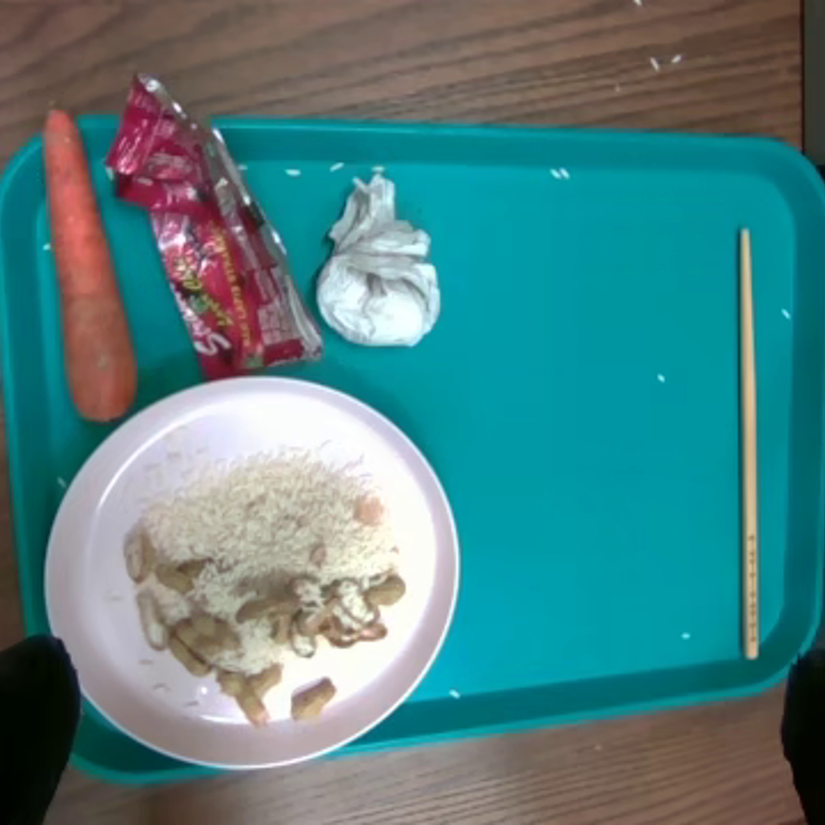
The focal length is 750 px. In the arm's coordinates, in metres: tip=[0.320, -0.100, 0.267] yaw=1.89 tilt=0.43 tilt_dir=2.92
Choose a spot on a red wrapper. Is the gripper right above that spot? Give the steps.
Red wrapper: pixel (255, 331)
Where the gripper would land: (299, 437)
Gap right in the picture ≈ -0.020 m
Gap up in the picture ≈ 0.049 m
Picture right, in the arm's axes = (cos(yaw), sin(yaw)) = (cos(1.89), sin(1.89)) = (-0.314, 0.949)
Picture up, in the arm's axes = (-sin(yaw), cos(yaw)) = (-0.949, -0.314)
Move = gap right × picture right + gap up × picture up = -0.020 × (-0.314, 0.949) + 0.049 × (-0.949, -0.314) = (-0.040, -0.034) m
New position = tip + move = (0.320, -0.100) + (-0.040, -0.034) = (0.280, -0.134) m
Length of the move = √((-0.040)² + (-0.034)²) = 0.052 m
Lined up (within 0.02 m)? 0.052 ≥ 0.02, so no
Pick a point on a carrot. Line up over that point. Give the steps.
Carrot: pixel (92, 312)
Where the gripper would land: (299, 437)
Gap right in the picture ≈ -0.086 m
Gap up in the picture ≈ 0.056 m
Picture right, in the arm's axes = (cos(yaw), sin(yaw)) = (cos(1.89), sin(1.89)) = (-0.314, 0.949)
Picture up, in the arm's axes = (-sin(yaw), cos(yaw)) = (-0.949, -0.314)
Move = gap right × picture right + gap up × picture up = -0.086 × (-0.314, 0.949) + 0.056 × (-0.949, -0.314) = (-0.026, -0.099) m
New position = tip + move = (0.320, -0.100) + (-0.026, -0.099) = (0.294, -0.199) m
Length of the move = √((-0.026)² + (-0.099)²) = 0.102 m
Lined up already (within 0.02 m)? 0.102 ≥ 0.02, so no
